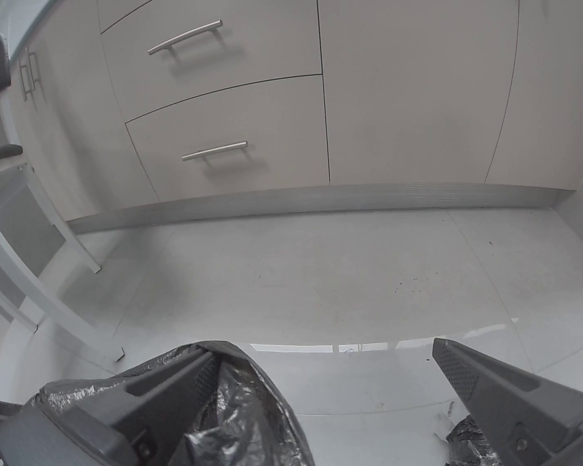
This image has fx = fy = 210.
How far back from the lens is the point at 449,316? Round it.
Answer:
about 11 in
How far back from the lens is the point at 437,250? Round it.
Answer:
about 16 in
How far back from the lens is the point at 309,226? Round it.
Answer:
about 21 in
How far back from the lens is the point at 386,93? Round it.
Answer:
about 12 in
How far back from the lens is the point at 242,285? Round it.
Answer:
about 17 in
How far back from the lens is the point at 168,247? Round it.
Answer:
about 23 in
